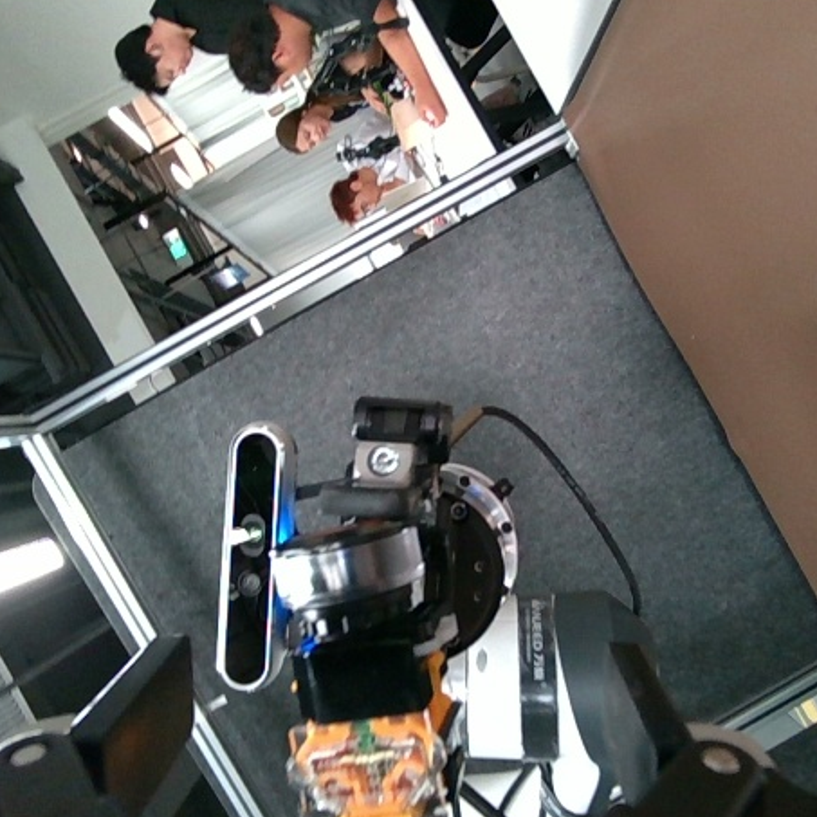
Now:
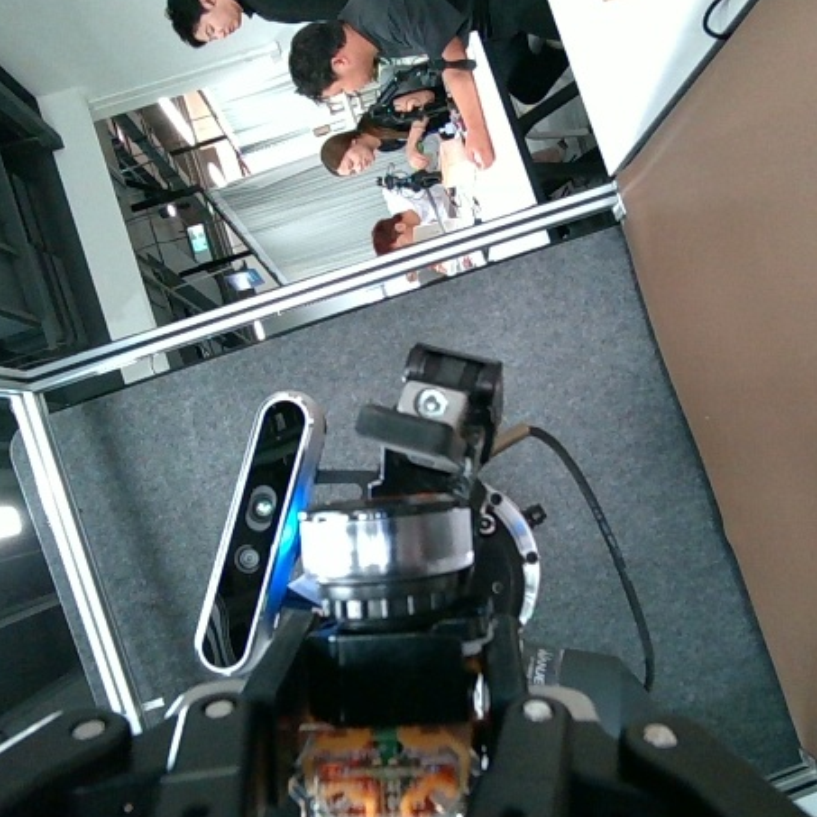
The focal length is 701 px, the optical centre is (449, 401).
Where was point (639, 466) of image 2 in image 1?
[636, 395]
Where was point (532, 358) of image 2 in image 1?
[513, 309]
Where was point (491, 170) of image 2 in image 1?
[446, 125]
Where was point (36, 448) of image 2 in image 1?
[56, 486]
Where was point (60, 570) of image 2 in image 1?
[104, 596]
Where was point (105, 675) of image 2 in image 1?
hidden
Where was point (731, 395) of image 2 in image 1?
[710, 312]
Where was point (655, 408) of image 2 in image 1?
[642, 336]
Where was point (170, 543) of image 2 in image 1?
[202, 551]
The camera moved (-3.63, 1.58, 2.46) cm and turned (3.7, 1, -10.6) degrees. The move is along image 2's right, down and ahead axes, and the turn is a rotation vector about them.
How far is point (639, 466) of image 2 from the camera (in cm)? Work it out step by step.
In image 1: (636, 395)
Lens distortion: small
Corrected for the turn = (636, 395) rotated by (-3.7, -1, 10.6) degrees = (617, 473)
Shift in x = 617 - 639 = -22 px
Pixels from centre = 617 - 449 = 168 px
Depth = (focal length · move right - pixels from centre · move ahead) / shift = (701 · (-3.63) - 168 · 2.46) / (-22) = (-2544.63 - 413.28) / (-22) = -2957.91 / (-22) = 134.5 cm
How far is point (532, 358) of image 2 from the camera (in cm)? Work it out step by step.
In image 1: (513, 309)
Lens distortion: small
Corrected for the turn = (513, 309) rotated by (-3.7, -1, 10.6) degrees = (512, 367)
Shift in x = 512 - 532 = -20 px
Pixels from centre = 512 - 449 = 63 px
Depth = (focal length · move right - pixels from centre · move ahead) / shift = (701 · (-3.63) - 63 · 2.46) / (-20) = (-2544.63 - 154.98) / (-20) = -2699.61 / (-20) = 135.0 cm
